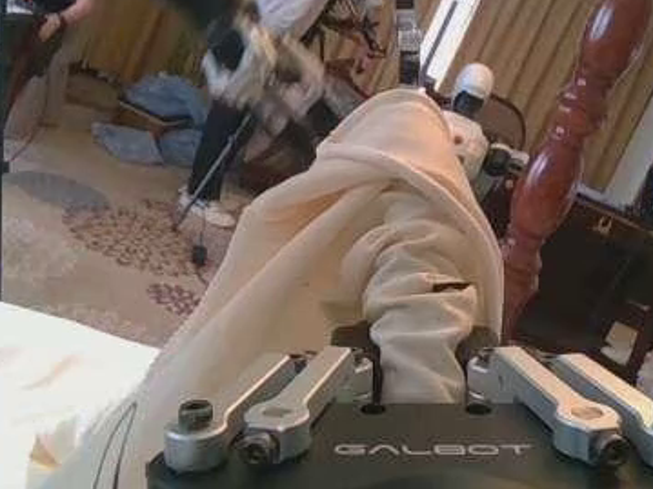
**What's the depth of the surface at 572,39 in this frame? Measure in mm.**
4814 millimeters

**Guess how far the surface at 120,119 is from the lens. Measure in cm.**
410.3 centimeters

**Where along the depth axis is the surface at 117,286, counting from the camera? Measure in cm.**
240.8 centimeters

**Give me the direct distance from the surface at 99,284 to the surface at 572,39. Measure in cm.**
381.4 centimeters

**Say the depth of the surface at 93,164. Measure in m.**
3.457 meters

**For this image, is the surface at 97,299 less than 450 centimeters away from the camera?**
yep

